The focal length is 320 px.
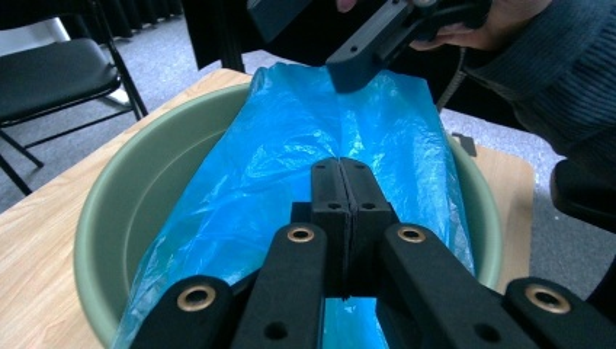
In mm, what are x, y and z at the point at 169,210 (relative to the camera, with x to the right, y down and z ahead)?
(-101, 25, 228)

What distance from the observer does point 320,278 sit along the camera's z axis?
59 millimetres

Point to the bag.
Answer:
[291,146]

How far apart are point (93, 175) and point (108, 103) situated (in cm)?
138.0

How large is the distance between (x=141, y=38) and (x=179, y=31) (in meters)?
0.25

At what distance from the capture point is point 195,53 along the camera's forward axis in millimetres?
1457

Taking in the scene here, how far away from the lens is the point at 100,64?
3.298 ft

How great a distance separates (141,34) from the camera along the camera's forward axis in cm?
216.6

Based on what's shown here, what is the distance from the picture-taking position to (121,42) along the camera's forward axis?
2074 mm

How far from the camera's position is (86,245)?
147 millimetres

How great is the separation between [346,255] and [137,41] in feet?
8.14

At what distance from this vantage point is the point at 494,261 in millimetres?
143

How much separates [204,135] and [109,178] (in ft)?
0.26

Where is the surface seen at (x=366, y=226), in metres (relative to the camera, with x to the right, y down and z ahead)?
(0.015, 0.013, 0.079)

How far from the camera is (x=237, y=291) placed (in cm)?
6.3

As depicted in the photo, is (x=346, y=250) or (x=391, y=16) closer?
(x=346, y=250)

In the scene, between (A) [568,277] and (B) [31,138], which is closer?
(A) [568,277]

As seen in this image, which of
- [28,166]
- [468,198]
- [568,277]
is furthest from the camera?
[28,166]
